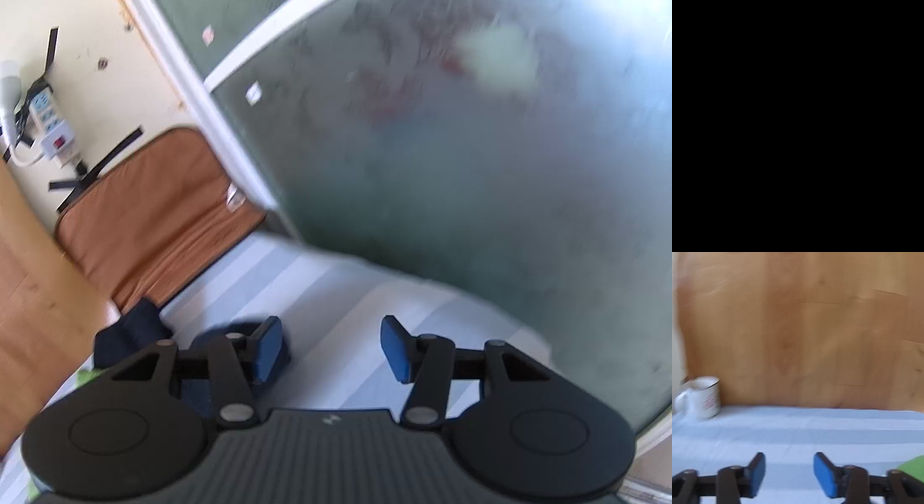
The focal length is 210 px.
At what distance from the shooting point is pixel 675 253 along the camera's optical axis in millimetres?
404

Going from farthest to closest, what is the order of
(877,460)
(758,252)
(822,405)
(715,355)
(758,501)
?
1. (822,405)
2. (715,355)
3. (758,252)
4. (877,460)
5. (758,501)

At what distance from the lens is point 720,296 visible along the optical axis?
0.456m

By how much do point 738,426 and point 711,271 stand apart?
0.378 m

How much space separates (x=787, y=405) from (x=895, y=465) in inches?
12.73

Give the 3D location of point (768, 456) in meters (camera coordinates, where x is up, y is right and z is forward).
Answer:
(-0.144, -0.055, 0.364)

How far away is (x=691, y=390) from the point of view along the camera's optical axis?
18.16 inches

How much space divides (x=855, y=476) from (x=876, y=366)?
0.502m

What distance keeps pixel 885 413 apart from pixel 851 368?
0.540 ft

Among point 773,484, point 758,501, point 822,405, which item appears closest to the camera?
point 758,501

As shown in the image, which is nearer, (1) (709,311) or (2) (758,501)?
(2) (758,501)

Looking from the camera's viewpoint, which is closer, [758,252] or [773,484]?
[773,484]

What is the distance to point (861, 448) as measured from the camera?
39.6 centimetres

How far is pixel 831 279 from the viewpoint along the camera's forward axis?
46.1 centimetres

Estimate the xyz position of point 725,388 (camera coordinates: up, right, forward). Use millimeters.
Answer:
(-26, -196, 543)

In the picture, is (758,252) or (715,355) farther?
(715,355)

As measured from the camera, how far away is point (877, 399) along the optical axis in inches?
22.79

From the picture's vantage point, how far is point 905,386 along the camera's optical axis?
0.564 metres

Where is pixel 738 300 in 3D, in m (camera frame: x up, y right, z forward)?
(0.189, -0.138, 0.463)

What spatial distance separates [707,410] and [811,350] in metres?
0.298

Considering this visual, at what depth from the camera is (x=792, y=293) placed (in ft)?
1.540

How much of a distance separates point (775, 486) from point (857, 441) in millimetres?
210

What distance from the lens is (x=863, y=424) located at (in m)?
0.495
